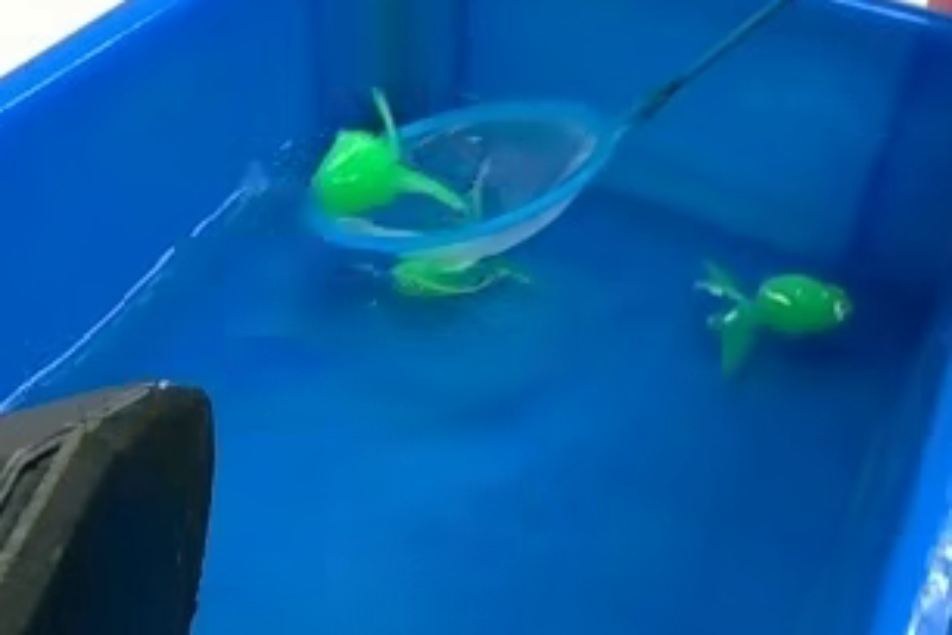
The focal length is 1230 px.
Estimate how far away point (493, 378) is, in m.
0.267
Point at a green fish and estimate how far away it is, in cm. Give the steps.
Pixel: (788, 306)
Edge pixels: (712, 323), (834, 286)
Size in pixels = √((834 − 712)² + (323 − 286)²) = 127 px
True size ≈ 3.0 cm
Distance = focal length × true size / size in pixels = 1230 × 3.0 / 127 = 29.1 cm
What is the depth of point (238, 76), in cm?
27.0
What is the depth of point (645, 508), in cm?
24.3
